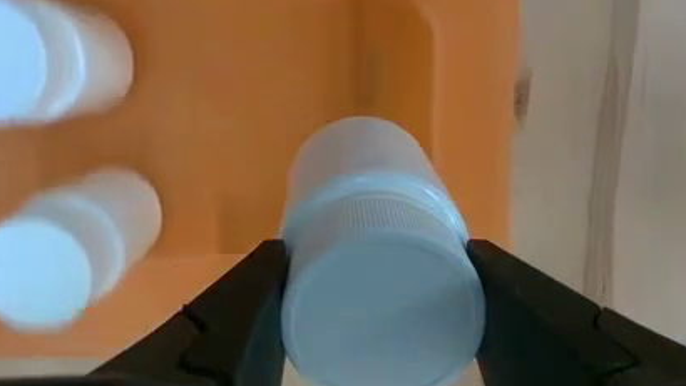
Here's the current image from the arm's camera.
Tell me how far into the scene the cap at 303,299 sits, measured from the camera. 9.1 centimetres
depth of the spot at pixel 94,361 24.5 centimetres
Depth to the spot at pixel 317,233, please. 9.7 centimetres
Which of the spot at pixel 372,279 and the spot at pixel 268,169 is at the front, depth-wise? the spot at pixel 372,279
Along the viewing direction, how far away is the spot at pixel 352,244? 8.9 centimetres
